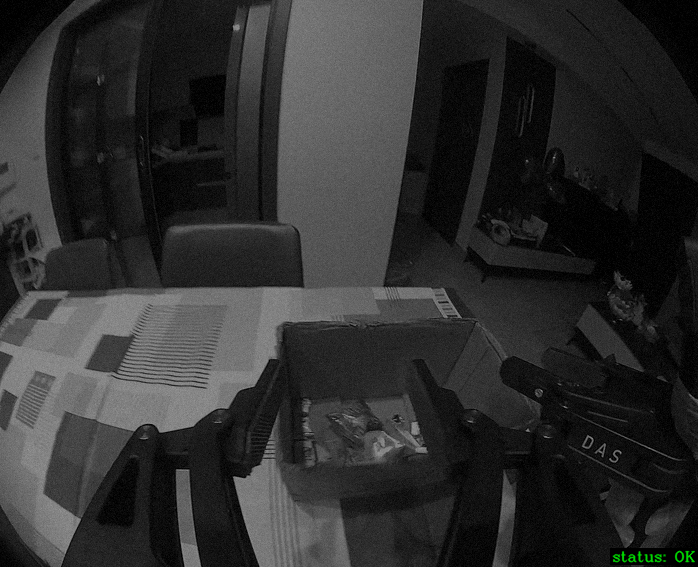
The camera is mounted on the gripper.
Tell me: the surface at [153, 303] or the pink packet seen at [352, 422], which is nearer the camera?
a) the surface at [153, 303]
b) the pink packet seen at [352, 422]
b)
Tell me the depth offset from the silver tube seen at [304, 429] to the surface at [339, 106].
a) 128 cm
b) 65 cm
b)
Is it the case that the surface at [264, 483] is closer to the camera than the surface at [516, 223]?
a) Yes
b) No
a)
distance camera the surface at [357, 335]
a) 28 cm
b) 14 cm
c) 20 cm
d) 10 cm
a)
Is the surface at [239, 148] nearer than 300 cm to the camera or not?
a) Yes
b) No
a)
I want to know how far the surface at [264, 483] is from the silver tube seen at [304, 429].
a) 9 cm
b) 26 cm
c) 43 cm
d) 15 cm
a)
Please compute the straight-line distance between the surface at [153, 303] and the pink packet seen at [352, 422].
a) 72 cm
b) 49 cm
b)
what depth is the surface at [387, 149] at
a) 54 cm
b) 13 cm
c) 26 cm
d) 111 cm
d)
